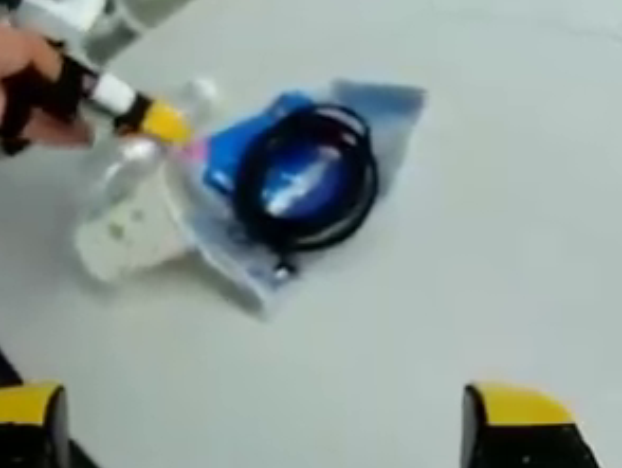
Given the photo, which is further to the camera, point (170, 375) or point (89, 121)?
point (89, 121)

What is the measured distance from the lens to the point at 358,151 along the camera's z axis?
12.07 inches

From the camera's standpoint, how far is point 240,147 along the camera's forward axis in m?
0.36

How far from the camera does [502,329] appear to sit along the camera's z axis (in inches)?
9.17

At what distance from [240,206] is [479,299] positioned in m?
0.16

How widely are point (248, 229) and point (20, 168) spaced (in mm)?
376

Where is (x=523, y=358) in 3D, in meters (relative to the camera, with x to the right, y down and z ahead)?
(0.116, 0.069, 0.218)

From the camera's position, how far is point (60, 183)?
1.388 feet

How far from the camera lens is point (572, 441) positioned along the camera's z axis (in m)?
0.08

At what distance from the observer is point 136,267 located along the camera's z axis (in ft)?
0.95

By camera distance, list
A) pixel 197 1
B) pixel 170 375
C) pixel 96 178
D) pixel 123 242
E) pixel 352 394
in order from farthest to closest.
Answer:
pixel 197 1 → pixel 96 178 → pixel 123 242 → pixel 170 375 → pixel 352 394

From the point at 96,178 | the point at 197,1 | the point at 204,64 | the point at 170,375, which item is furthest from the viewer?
the point at 197,1

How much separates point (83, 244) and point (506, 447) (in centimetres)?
28.4

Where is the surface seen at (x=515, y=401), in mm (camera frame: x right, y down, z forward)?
(51, 42, 97)

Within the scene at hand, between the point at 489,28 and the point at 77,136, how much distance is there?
43.1cm

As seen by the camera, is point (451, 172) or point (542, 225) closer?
point (542, 225)

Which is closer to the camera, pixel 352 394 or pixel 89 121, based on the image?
pixel 352 394

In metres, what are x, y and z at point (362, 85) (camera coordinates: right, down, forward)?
(0.046, -0.124, 0.365)

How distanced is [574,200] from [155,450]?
0.31 meters

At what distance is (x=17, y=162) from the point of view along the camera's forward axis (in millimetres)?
482

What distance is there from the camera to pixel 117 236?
278 millimetres

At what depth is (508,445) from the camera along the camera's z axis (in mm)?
82

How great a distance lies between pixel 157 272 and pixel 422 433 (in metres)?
0.21
